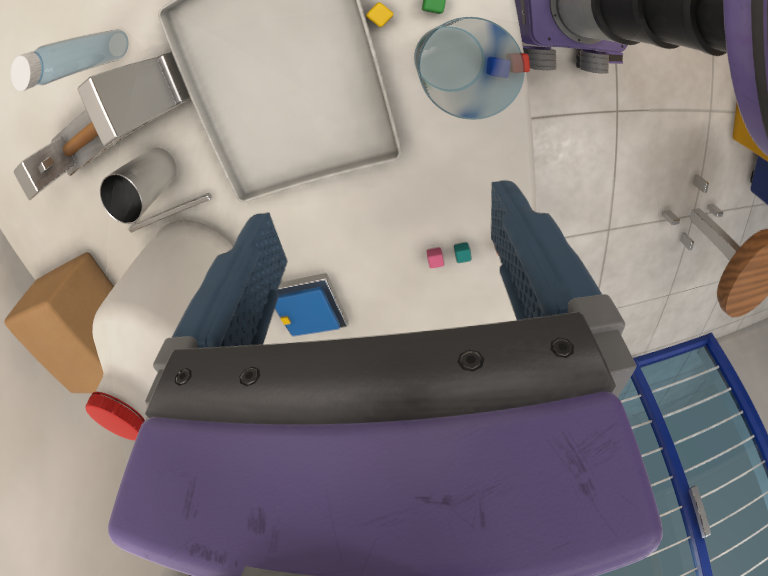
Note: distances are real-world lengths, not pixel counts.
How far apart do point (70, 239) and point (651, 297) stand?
8.605ft

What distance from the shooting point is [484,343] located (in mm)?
64

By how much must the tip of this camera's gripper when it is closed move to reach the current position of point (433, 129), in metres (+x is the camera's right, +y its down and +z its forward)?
(0.060, -0.161, 0.240)

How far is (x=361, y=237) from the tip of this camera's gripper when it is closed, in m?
0.348

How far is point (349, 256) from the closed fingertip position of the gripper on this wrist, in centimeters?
37.0

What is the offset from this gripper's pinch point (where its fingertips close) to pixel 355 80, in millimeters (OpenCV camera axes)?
(-31, -205, 199)

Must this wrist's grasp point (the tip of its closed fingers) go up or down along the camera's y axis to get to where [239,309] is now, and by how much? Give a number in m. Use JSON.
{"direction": "down", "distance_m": 0.036}

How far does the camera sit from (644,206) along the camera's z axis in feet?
4.538

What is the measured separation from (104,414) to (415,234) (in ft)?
1.499

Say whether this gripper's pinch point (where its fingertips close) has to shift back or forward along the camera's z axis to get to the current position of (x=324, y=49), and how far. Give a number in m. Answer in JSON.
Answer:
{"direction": "forward", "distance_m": 0.174}

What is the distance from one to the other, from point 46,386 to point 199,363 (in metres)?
1.003

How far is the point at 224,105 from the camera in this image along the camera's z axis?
361mm

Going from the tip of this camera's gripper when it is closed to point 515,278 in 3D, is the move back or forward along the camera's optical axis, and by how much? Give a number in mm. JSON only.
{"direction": "back", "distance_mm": 31}

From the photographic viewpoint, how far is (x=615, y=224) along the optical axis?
146.3cm

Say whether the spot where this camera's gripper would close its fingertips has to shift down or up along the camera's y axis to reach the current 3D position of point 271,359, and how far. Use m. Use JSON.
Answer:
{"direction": "down", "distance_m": 0.043}

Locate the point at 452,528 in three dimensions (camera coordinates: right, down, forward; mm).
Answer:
(9, 32, 39)

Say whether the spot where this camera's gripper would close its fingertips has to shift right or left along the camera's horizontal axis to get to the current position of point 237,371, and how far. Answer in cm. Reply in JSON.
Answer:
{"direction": "left", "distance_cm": 2.9}

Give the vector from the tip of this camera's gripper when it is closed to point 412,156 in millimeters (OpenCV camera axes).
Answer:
(36, -134, 264)

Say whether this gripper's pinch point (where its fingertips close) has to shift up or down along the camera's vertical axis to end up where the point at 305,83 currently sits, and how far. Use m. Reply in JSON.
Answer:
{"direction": "up", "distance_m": 0.205}

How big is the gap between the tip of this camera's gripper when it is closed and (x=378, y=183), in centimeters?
30.8
